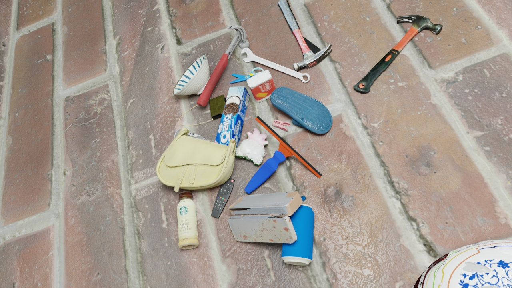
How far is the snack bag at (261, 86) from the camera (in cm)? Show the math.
Edge pixels: (255, 73), (268, 98)
Actual size parallel to the image plane: about 8.9 cm
Apparent size = sqrt((268 - 255)^2 + (98 - 73)^2) = 28 px
Focal length: about 370 px
Depth = focal length * actual size / apparent size = 370 * 8.9 / 28 = 117.6 cm
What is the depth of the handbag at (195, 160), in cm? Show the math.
Edge pixels: (158, 160), (234, 160)
Actual size parallel to the image plane: about 22.7 cm
Apparent size = 234 - 158 = 76 px
Depth = focal length * actual size / apparent size = 370 * 22.7 / 76 = 110.5 cm
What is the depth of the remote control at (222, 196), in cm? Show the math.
Edge pixels: (231, 178), (214, 217)
Actual size parallel to the image plane: about 12.7 cm
Apparent size = sqrt((231 - 214)^2 + (217 - 178)^2) = 43 px
Depth = focal length * actual size / apparent size = 370 * 12.7 / 43 = 109.3 cm
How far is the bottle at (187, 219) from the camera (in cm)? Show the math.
Edge pixels: (185, 190), (188, 249)
Actual size parallel to the image plane: about 17.1 cm
Apparent size = sqrt((188 - 185)^2 + (249 - 190)^2) = 59 px
Depth = focal length * actual size / apparent size = 370 * 17.1 / 59 = 107.2 cm
